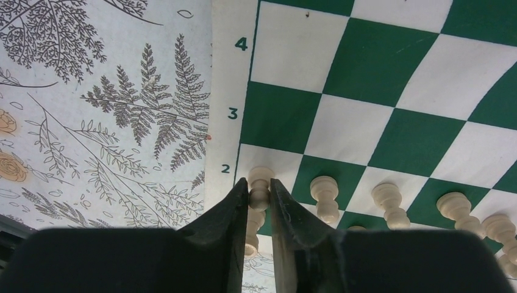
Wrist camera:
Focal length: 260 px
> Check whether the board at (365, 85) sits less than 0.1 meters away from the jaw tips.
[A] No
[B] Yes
B
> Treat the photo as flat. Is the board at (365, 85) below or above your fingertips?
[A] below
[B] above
B
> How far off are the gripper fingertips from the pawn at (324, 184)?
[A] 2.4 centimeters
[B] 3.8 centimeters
B
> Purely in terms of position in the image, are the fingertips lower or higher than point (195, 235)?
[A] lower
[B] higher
B
